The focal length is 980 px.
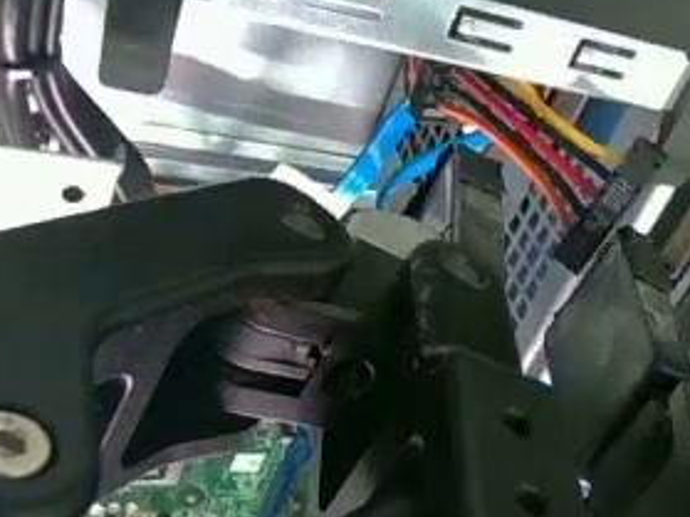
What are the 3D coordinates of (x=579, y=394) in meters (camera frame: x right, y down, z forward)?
(0.035, 0.020, 0.144)

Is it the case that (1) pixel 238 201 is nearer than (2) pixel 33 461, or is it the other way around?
(2) pixel 33 461

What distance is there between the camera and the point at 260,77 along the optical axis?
339 mm

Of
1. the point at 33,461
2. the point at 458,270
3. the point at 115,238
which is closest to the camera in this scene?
the point at 33,461

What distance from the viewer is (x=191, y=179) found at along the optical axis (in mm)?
352

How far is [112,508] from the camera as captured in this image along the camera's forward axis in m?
0.43

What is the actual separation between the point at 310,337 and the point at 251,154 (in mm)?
247

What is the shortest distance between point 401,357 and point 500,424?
0.081 ft

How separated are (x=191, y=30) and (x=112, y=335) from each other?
24.7cm

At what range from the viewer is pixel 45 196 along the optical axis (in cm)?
15.5

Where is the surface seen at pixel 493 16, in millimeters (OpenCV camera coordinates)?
(22, -36, 146)

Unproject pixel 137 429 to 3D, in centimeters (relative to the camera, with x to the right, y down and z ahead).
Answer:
(-2.1, 1.8, 10.5)

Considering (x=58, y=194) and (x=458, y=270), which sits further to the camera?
(x=58, y=194)

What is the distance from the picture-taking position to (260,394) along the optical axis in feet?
0.38

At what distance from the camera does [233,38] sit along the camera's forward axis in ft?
1.07

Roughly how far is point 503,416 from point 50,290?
4.2 cm

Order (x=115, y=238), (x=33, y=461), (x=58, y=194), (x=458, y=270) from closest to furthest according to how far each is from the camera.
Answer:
(x=33, y=461) → (x=115, y=238) → (x=458, y=270) → (x=58, y=194)

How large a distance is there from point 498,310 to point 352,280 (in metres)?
0.02

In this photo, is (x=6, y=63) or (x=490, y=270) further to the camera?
(x=6, y=63)

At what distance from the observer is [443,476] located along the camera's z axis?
3.34 inches

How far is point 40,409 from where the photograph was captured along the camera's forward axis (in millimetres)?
77

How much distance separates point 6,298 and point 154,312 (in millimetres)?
14

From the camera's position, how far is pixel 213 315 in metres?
0.10
